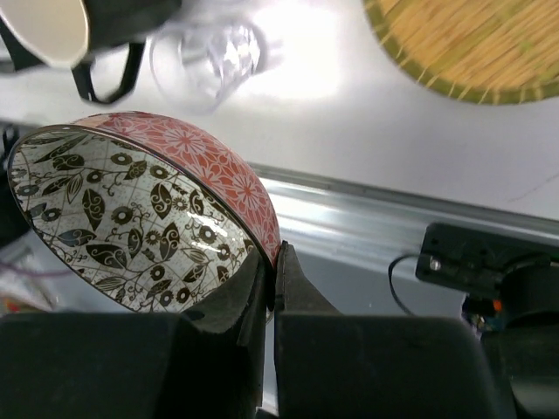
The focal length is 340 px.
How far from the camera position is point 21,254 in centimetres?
73.4

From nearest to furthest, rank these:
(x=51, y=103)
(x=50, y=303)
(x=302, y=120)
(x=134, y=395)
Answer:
(x=134, y=395), (x=302, y=120), (x=51, y=103), (x=50, y=303)

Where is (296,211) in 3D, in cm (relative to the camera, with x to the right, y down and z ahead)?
(1.1, 0.4, 37.1)

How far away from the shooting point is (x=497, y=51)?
21.3 centimetres

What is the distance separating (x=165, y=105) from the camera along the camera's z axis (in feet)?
1.194

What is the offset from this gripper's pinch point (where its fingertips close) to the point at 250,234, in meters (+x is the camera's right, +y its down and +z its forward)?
(-0.006, -0.010, -0.037)

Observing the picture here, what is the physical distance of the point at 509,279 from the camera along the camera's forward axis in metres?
0.281

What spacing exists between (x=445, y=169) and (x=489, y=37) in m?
0.103

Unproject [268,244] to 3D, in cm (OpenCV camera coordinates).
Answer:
(-0.6, 1.3, 12.1)

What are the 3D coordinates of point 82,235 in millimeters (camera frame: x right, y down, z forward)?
(-101, 14, 169)

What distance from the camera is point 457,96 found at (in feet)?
0.747

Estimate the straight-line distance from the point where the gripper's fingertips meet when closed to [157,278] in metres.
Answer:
0.075

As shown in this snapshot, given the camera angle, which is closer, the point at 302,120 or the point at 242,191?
the point at 242,191

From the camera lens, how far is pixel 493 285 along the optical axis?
313 mm

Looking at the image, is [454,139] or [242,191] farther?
[454,139]

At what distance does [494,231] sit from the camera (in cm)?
29.4

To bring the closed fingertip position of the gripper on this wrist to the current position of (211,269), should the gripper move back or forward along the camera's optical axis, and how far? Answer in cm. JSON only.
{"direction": "forward", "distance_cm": 3.4}

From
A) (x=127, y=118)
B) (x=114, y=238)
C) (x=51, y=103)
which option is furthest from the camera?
(x=51, y=103)

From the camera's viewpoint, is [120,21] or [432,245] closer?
[120,21]

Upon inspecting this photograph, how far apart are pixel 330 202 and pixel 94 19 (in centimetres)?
24.0

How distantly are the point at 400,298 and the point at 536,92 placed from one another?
24.2 cm

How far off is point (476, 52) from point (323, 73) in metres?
0.110

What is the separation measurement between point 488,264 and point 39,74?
542 mm

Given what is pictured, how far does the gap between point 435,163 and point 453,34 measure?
10.0 centimetres

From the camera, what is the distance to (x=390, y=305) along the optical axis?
1.285ft

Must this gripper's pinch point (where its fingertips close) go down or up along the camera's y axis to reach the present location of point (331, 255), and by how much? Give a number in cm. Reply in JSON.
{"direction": "down", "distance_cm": 3.5}

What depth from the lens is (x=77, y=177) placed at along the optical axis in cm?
15.6
